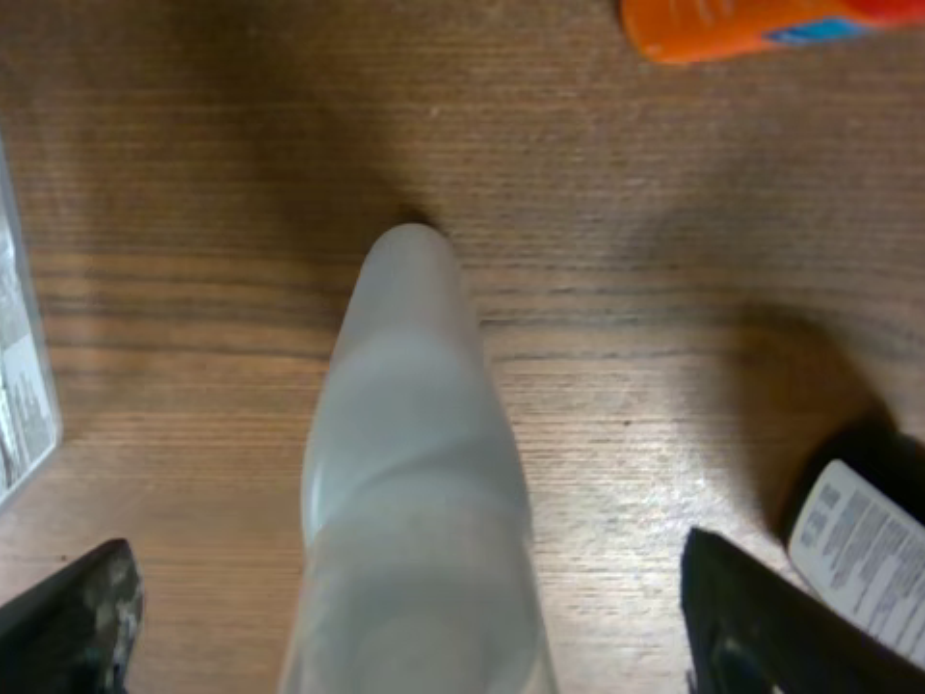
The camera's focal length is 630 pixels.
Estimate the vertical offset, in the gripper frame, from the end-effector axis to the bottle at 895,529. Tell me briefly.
Move the gripper 3.1 centimetres down.

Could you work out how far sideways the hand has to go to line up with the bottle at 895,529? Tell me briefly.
Around 12.3 centimetres right.

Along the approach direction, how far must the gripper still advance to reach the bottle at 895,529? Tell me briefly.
About 4.6 centimetres.

